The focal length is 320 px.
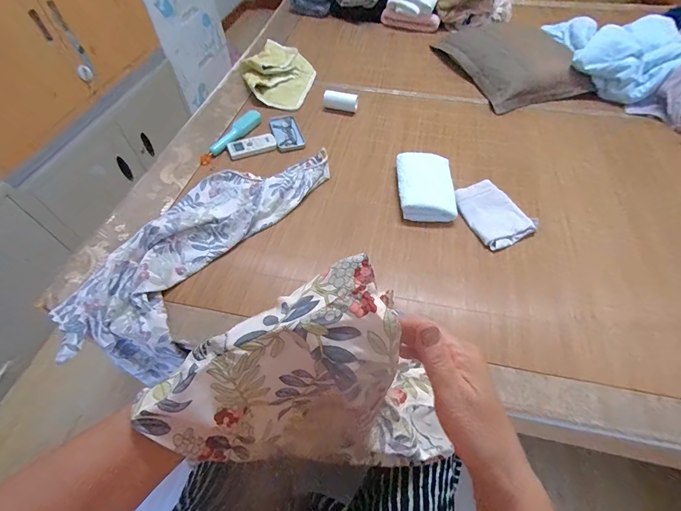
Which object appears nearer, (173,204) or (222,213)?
(222,213)

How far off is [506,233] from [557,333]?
0.21 m

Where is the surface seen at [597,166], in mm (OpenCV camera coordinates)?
(727, -251, 913)

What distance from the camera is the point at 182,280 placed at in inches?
24.44

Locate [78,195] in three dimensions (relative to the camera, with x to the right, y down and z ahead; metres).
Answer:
(-1.064, -0.243, 1.311)

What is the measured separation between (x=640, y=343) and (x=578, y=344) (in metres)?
0.13

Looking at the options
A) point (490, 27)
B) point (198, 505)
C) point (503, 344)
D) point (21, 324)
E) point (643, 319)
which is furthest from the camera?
point (490, 27)

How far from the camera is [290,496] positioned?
1.498 feet

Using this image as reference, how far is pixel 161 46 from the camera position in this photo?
158.4cm

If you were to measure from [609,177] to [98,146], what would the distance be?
174.8cm

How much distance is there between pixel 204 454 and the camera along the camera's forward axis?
290 millimetres

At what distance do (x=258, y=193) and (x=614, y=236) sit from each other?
2.698ft

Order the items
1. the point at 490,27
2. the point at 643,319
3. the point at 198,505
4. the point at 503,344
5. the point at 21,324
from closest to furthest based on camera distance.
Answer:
the point at 198,505, the point at 503,344, the point at 643,319, the point at 21,324, the point at 490,27

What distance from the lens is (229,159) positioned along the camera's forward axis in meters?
0.85

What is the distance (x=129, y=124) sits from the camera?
1353 millimetres

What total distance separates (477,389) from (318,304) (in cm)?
13.1

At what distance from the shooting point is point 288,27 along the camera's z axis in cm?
156.9

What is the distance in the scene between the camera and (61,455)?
0.26m

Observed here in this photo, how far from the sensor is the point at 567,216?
2.529 ft

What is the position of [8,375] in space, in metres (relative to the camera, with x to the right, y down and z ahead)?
(-1.024, 0.370, 0.994)

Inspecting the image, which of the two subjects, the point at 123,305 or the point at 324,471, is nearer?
the point at 324,471

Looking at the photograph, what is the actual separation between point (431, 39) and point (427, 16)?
3.84 inches

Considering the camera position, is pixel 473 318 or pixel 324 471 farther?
pixel 473 318
